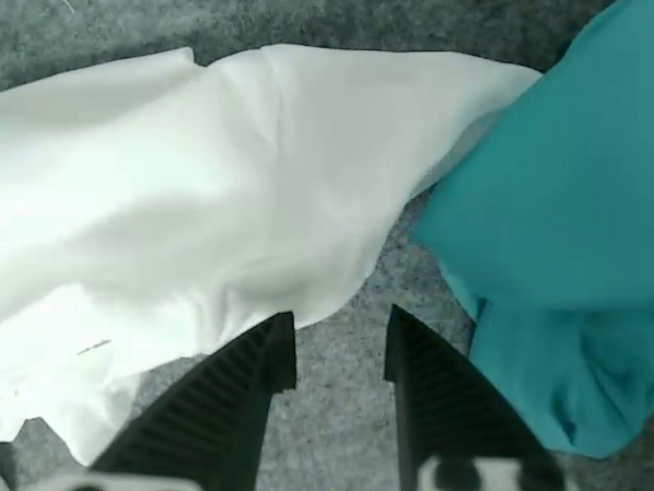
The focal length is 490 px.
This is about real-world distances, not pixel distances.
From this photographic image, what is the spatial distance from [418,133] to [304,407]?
0.381 ft

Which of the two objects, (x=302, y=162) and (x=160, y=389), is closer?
(x=302, y=162)

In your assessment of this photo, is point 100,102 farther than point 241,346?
Yes

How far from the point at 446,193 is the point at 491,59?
44 millimetres

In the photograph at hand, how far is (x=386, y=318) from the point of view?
0.612 ft

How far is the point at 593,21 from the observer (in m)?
0.151

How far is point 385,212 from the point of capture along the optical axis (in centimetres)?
15.5

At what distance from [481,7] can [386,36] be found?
3.0 cm

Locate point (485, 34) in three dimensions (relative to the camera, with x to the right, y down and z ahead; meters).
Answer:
(0.049, -0.066, 0.155)

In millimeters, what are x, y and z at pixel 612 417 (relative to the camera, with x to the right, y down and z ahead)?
(102, 61, 177)

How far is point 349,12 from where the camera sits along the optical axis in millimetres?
154

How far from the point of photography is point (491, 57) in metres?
0.157

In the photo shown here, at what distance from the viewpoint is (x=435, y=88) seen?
15.3cm

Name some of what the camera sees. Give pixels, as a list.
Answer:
- white shirt (195,177)

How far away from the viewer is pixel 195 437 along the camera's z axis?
0.087m

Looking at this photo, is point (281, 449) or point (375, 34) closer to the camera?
point (375, 34)

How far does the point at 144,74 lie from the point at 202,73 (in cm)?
1.8

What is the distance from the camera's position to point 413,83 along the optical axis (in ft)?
0.503
